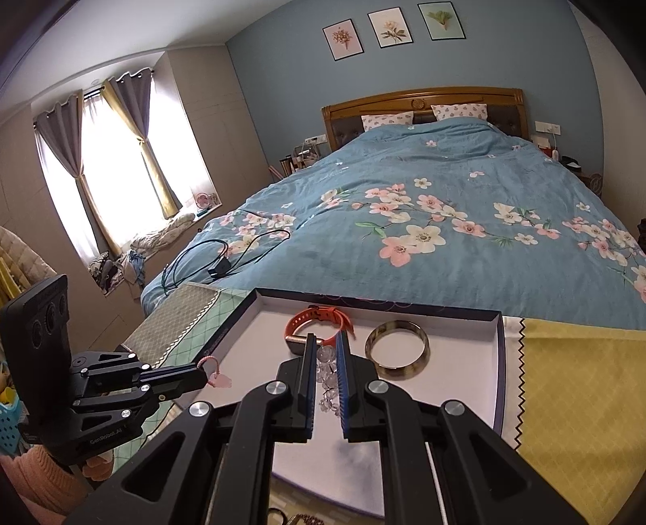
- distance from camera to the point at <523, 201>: 22.2 inches
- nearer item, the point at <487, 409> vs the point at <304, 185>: The point at <487, 409>
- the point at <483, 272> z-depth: 14.3 inches
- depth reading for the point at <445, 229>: 19.3 inches
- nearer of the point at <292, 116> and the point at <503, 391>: The point at <503, 391>
